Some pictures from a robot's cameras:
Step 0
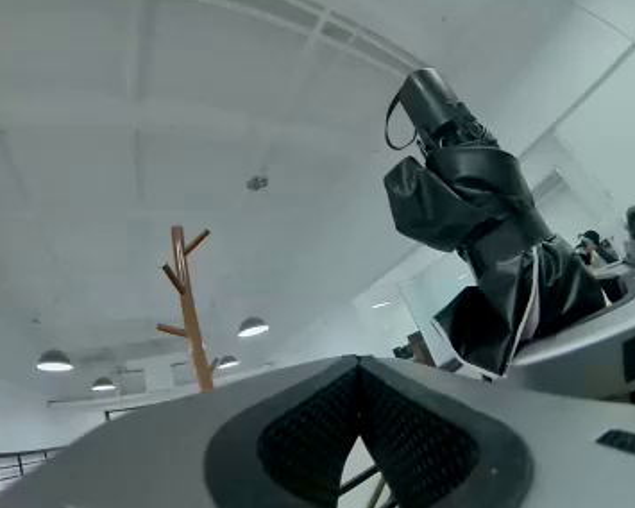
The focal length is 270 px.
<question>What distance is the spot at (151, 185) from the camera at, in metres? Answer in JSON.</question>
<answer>{"result_m": 2.87}</answer>
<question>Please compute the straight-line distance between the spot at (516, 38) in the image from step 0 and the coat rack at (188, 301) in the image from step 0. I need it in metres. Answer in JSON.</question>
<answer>{"result_m": 3.69}</answer>
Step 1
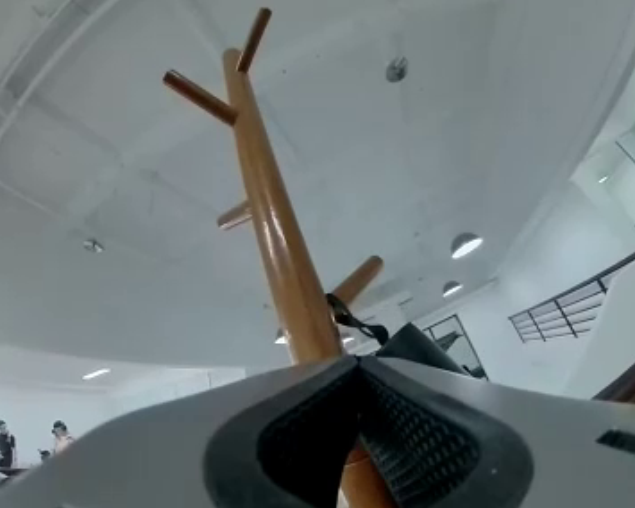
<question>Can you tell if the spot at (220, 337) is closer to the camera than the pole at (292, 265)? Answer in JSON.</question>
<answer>{"result": false}</answer>
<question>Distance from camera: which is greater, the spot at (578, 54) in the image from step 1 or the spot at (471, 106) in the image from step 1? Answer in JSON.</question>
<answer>{"result": "spot at (471, 106) in the image from step 1"}</answer>
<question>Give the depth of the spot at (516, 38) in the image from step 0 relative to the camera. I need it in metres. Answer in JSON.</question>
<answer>{"result_m": 1.91}</answer>
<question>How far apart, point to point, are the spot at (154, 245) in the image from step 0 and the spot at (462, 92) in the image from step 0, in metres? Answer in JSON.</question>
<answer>{"result_m": 4.61}</answer>
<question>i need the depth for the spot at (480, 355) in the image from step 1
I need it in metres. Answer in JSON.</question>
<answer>{"result_m": 6.48}</answer>
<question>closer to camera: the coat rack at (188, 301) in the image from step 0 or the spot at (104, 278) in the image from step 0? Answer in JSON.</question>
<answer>{"result": "coat rack at (188, 301) in the image from step 0"}</answer>
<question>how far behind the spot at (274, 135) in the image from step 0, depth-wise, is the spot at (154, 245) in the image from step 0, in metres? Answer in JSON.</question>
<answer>{"result_m": 0.99}</answer>
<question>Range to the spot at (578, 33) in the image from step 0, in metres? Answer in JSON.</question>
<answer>{"result_m": 1.36}</answer>
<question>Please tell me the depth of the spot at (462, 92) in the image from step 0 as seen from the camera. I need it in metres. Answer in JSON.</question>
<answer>{"result_m": 2.44}</answer>
